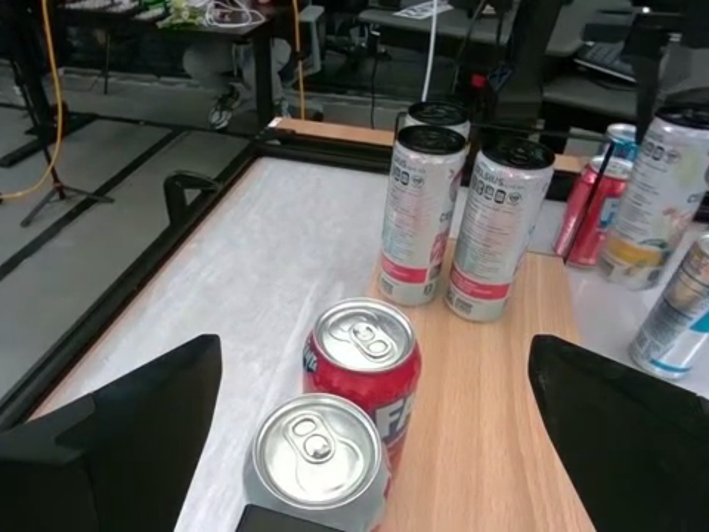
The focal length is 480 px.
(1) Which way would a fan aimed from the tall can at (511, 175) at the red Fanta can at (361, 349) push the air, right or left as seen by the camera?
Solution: left
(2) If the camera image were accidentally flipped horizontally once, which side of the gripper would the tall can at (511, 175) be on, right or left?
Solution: left
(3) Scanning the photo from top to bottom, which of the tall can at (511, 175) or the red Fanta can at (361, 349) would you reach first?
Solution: the tall can
